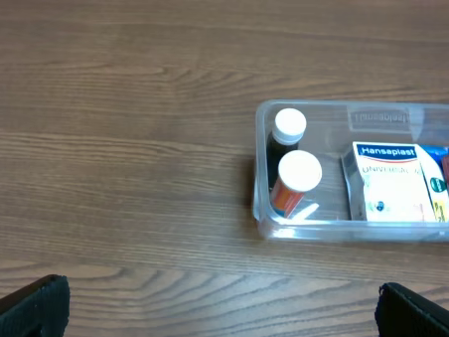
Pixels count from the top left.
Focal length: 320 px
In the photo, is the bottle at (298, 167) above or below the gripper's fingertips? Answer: Above
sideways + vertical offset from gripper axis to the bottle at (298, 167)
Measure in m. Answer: Right 0.060 metres, down 0.031 metres
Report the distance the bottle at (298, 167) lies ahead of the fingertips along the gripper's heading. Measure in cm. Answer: 16.2 centimetres
